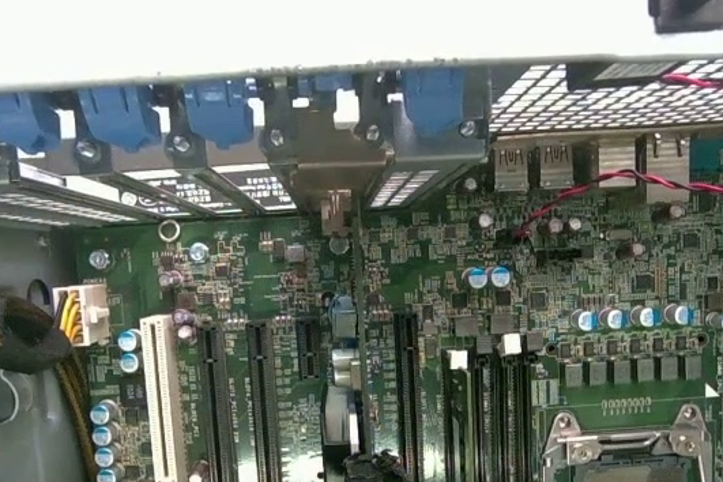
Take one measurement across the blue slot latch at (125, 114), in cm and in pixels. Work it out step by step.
Real size: about 1.3 cm
Edge pixels: (88, 127), (153, 105)
Size in the image = sqrt((153 - 88)^2 + (127 - 105)^2) = 69 px
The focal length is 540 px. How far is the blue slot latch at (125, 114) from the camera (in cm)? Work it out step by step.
Distance = focal length * real size / size in the image = 540 * 1.3 / 69 = 10.2 cm
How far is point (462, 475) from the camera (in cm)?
23.2
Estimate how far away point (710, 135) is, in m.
0.20
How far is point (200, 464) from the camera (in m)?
0.23
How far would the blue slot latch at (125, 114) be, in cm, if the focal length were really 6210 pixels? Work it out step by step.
Distance = focal length * real size / size in the image = 6210 * 1.3 / 69 = 117.0 cm
